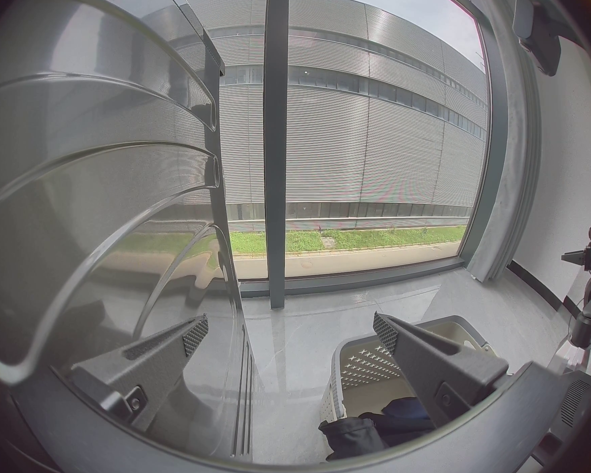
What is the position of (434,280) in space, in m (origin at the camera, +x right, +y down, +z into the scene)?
(0.922, 0.297, 0.969)

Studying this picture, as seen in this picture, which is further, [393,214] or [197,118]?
[393,214]

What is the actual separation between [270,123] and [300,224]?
458 millimetres

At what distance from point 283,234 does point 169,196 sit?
0.522 m

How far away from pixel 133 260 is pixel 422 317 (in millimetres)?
1045

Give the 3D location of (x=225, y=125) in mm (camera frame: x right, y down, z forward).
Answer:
(-255, -411, 548)

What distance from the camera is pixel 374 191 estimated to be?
0.795 meters

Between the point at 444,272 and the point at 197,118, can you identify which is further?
the point at 444,272

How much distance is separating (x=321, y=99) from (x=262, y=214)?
534 mm

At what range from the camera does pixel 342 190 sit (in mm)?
767

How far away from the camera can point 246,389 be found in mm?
345

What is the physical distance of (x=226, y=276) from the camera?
0.966ft

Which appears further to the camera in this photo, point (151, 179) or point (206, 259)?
point (206, 259)

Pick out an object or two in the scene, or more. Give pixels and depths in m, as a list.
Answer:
- basket [360, 365]: 0.367 m

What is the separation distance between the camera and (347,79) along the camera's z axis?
0.542 metres

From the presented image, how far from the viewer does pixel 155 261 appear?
103mm

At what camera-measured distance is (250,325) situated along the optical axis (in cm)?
70.1

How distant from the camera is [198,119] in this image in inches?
6.26
